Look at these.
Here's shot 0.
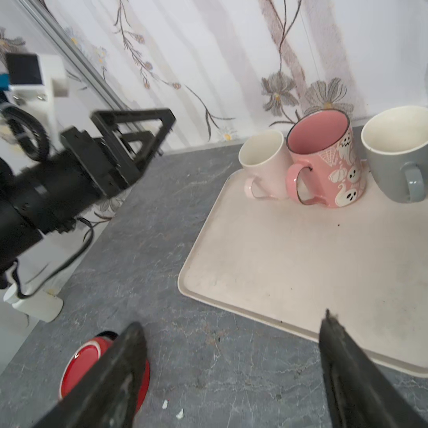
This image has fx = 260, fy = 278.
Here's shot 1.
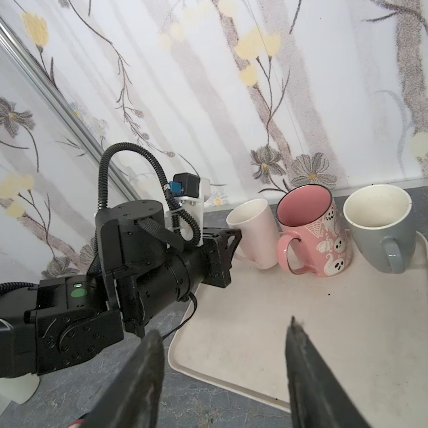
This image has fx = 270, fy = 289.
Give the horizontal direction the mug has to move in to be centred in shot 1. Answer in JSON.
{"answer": "left"}
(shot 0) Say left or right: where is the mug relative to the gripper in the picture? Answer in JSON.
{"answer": "right"}
